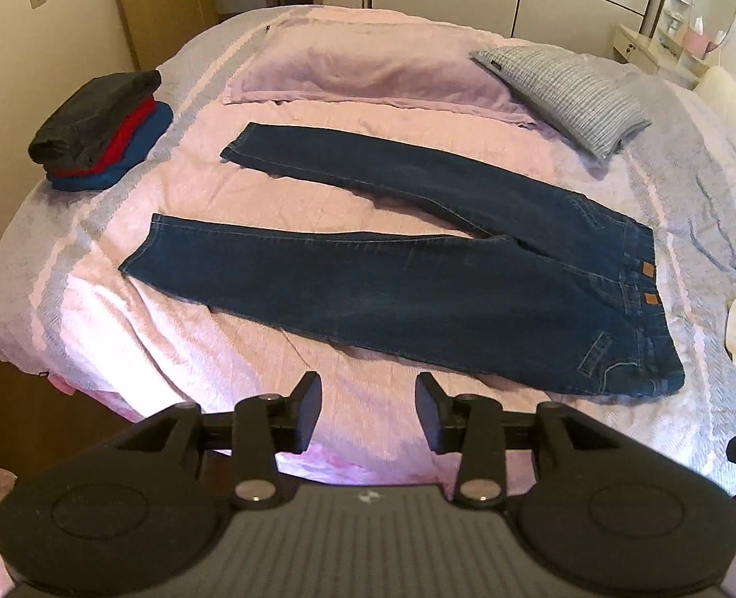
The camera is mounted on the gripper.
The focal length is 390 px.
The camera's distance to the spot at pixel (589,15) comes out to 151 centimetres.
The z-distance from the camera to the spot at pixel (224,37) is 99 centimetres.
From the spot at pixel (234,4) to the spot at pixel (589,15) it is 298 centimetres.
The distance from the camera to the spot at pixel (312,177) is 68 centimetres.
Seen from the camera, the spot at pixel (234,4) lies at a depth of 265 centimetres.
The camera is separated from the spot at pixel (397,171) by 69 centimetres.
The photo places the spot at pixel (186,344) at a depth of 47 centimetres.
